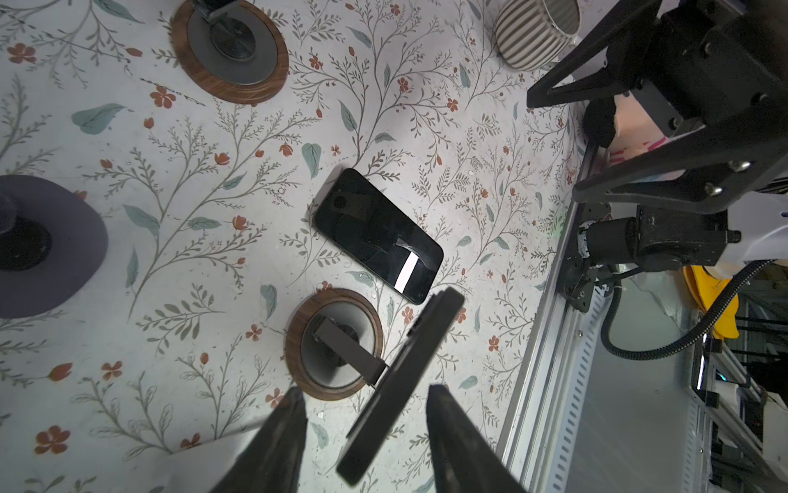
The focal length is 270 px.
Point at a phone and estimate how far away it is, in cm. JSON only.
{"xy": [359, 220], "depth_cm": 27.6}
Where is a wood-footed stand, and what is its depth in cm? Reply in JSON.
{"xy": [337, 295], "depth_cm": 26.2}
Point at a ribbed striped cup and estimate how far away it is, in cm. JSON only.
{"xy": [537, 26], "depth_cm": 35.3}
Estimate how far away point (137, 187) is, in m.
0.210
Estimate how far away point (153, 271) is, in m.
0.209
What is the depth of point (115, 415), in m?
0.191
